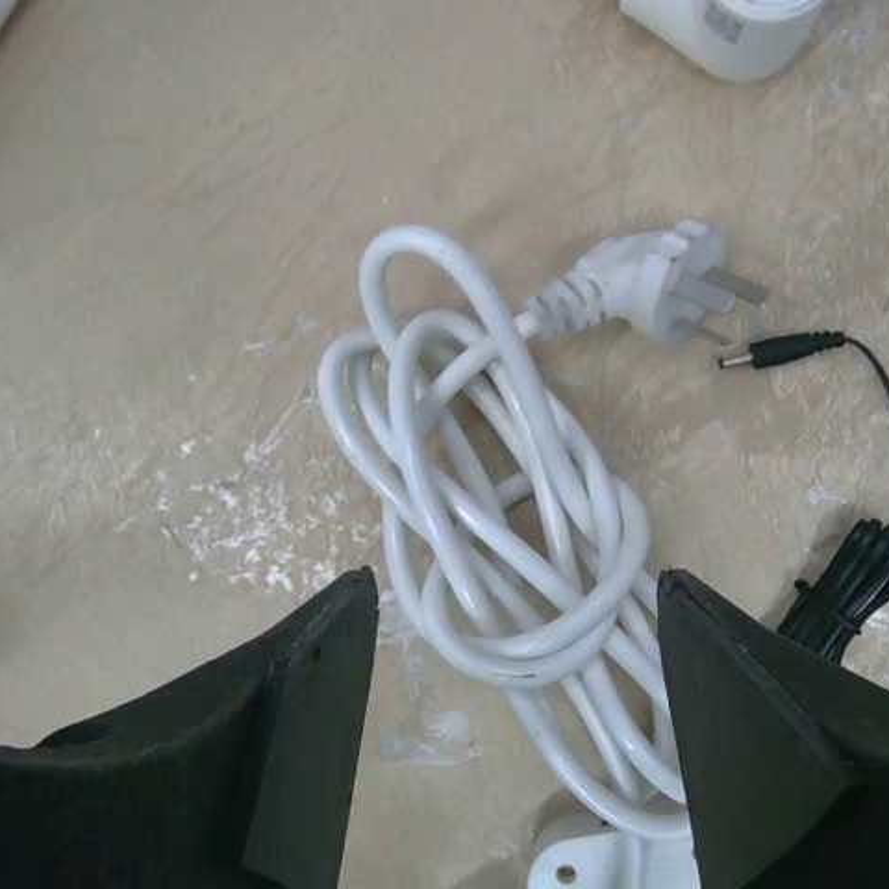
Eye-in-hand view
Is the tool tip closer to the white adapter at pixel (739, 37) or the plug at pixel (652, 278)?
plug

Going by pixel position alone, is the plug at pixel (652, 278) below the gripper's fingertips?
no

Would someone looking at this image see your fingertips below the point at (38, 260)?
yes

